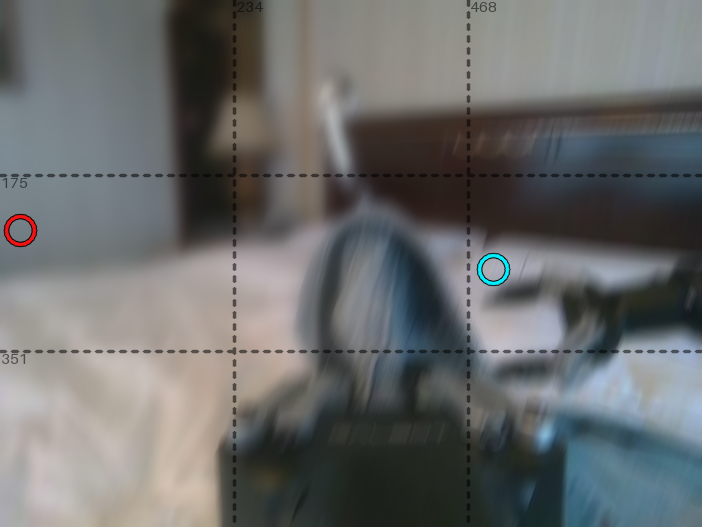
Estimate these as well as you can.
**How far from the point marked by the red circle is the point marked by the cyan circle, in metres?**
Around 2.99m.

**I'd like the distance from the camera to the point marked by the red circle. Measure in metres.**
Depth: 2.81m.

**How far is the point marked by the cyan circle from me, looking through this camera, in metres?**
1.40m from the camera.

